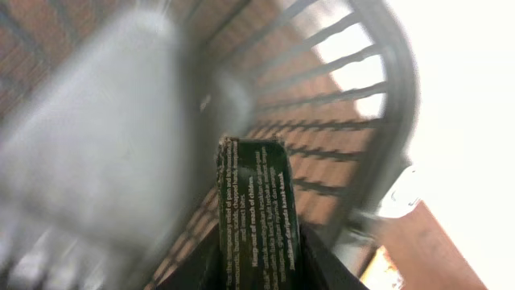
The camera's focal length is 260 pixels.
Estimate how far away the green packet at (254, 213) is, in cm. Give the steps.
Physical size ≈ 2.2 cm
Endpoints: (220, 215), (295, 212)
Size in the image = √((295 - 220)² + (215 - 212)²) = 75 px
Distance from the camera = focal length × physical size / size in the image = 260 × 2.2 / 75 = 7.6 cm
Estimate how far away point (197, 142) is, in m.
0.367
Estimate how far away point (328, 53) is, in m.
0.254
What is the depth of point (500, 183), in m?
0.531
